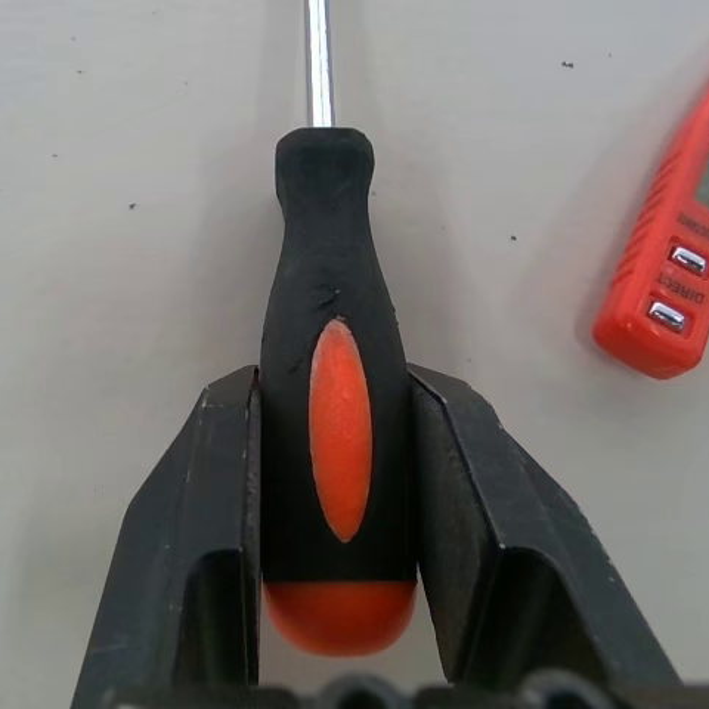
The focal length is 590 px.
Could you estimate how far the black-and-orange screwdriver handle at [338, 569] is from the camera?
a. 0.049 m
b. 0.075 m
b. 0.075 m

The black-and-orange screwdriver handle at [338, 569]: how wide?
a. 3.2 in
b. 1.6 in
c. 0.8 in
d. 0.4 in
c. 0.8 in

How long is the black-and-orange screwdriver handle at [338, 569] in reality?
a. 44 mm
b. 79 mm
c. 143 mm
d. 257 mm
b. 79 mm

